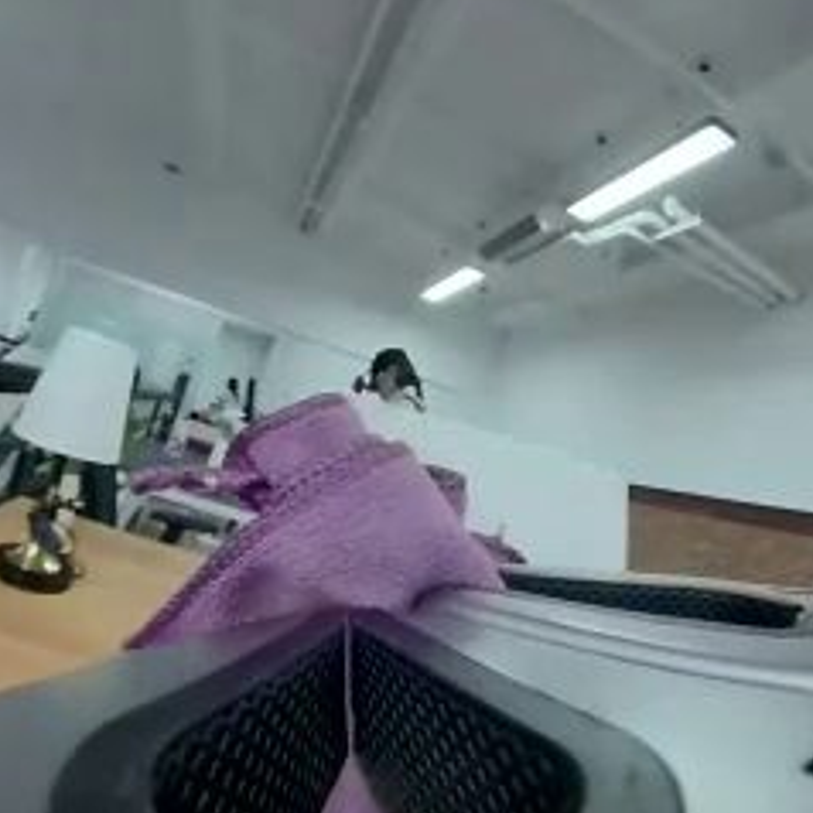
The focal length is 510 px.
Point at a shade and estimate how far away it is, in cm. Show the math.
Position in the image: (80, 404)
Edge pixels: (38, 384), (128, 406)
Size in the image = √((128 - 38)² + (406 - 384)²) = 93 px
True size ≈ 13.1 cm
Distance = focal length × true size / size in the image = 510 × 13.1 / 93 = 71.8 cm
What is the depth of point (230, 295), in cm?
620.0
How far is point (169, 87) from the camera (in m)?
4.33
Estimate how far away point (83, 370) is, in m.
0.69
